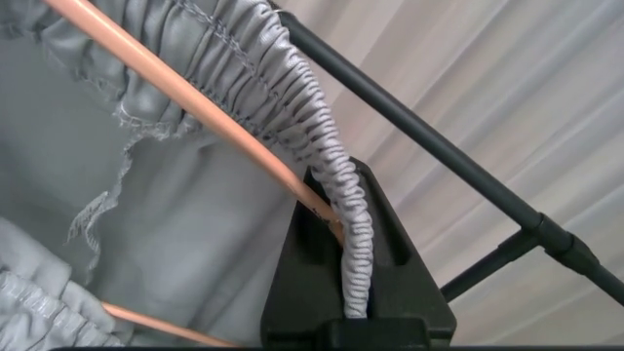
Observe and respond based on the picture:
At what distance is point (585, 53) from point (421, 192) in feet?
1.866

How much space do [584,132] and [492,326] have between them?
0.774 meters

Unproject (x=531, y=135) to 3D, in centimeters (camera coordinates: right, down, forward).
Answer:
(65.6, -11.5, 91.3)

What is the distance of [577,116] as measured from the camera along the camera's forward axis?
2.831ft

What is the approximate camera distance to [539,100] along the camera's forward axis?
2.867ft

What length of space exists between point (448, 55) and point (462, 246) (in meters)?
0.655

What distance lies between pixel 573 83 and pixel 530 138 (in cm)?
17.4

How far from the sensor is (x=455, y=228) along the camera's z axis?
1095 mm

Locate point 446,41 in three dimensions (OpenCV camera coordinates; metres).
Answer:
(0.386, -0.374, 0.879)

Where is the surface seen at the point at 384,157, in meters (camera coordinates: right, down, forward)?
(0.253, -0.056, 1.057)

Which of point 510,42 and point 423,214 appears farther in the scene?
point 423,214

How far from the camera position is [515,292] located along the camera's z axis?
1113 mm

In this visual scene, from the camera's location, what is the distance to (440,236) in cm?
112.3

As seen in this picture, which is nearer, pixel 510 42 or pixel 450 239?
pixel 510 42

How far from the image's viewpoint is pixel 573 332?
1.102 m

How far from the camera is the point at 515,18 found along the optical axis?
81.1 centimetres

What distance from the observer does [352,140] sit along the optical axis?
1056mm

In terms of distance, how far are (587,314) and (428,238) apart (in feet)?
1.932

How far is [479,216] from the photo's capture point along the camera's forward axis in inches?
41.50

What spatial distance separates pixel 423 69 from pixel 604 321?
41.98 inches
